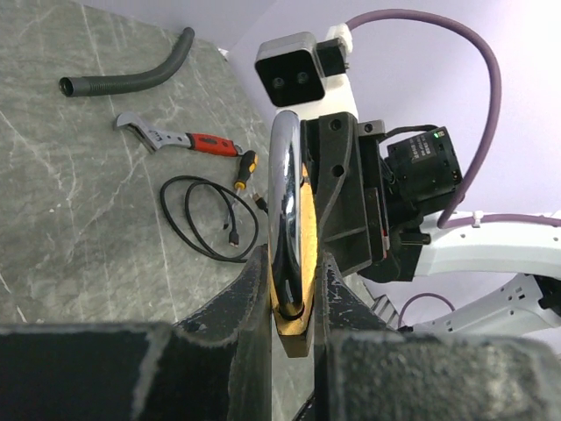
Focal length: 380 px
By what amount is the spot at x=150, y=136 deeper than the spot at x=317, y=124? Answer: 316 mm
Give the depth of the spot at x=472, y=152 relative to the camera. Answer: 717 mm
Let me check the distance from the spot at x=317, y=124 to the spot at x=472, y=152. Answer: 589 mm
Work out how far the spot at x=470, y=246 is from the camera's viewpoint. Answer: 354 mm
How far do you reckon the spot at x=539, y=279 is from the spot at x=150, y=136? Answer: 546 mm
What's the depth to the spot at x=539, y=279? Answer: 411 mm
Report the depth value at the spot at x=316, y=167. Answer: 242 mm
